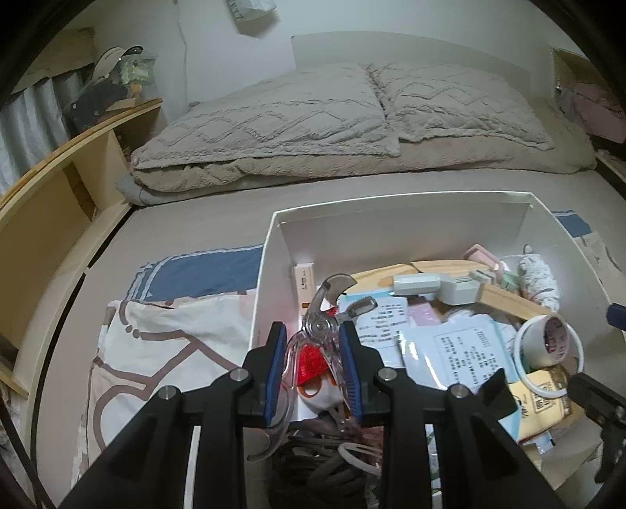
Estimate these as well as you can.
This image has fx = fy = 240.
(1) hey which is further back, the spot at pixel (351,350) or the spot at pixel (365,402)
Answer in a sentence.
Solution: Seen from the camera, of the spot at pixel (351,350) and the spot at pixel (365,402) the further one is the spot at pixel (351,350).
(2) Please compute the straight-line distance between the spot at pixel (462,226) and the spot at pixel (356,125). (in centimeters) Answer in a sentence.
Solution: The direct distance between the spot at pixel (462,226) and the spot at pixel (356,125) works out to 39.5 centimeters.
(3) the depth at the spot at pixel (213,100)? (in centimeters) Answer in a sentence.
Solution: From where the picture was taken, the spot at pixel (213,100) is about 63.9 centimeters away.
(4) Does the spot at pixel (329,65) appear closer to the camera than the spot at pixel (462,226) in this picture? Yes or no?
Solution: no
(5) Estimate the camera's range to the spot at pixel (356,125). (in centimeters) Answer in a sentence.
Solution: The distance between the lens and the spot at pixel (356,125) is 48.4 centimeters.
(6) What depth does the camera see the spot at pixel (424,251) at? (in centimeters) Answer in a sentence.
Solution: From the viewpoint of this photo, the spot at pixel (424,251) is 24.9 centimeters away.
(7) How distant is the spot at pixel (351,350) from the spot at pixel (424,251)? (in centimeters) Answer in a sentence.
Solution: Going straight from the spot at pixel (424,251) to the spot at pixel (351,350) covers 20.0 centimeters.
